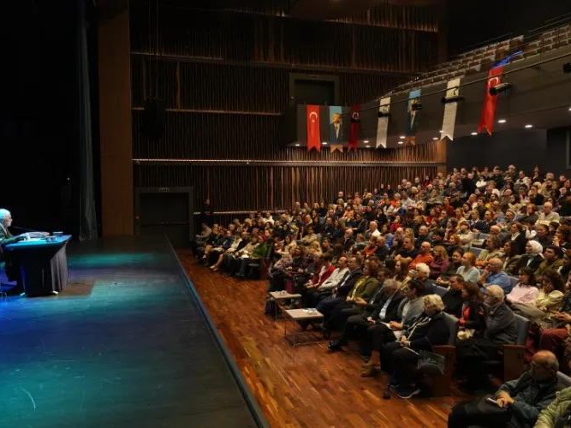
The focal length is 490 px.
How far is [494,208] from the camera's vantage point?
870 centimetres

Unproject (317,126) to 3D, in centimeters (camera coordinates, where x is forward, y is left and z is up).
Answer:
(1320, -85, 236)

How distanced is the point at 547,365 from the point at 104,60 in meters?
11.2

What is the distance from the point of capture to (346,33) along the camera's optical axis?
49.5 ft

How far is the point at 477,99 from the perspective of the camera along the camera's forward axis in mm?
9493

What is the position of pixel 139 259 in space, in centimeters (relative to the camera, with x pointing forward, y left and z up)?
(767, 230, -72)

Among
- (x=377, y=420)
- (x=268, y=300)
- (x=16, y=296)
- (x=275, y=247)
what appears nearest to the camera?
(x=377, y=420)

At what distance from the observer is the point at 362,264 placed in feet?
20.5

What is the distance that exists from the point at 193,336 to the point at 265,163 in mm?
10888

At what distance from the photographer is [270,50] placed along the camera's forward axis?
1439 cm

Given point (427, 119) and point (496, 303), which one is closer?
point (496, 303)

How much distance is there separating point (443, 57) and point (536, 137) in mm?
4734

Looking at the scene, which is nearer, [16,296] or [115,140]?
[16,296]

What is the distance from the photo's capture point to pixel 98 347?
354 centimetres

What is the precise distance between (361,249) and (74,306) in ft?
14.8

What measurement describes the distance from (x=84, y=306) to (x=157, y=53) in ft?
30.7

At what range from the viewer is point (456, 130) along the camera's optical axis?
1119 centimetres

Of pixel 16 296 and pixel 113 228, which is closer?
pixel 16 296

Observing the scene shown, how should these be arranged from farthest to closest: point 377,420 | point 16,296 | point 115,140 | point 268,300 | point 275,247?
1. point 115,140
2. point 275,247
3. point 268,300
4. point 16,296
5. point 377,420

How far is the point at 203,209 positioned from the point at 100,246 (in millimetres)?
4467

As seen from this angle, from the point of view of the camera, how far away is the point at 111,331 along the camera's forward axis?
12.9 ft

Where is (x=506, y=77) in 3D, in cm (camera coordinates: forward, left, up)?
(895, -402, 249)

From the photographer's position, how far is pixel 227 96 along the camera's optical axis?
1406 cm
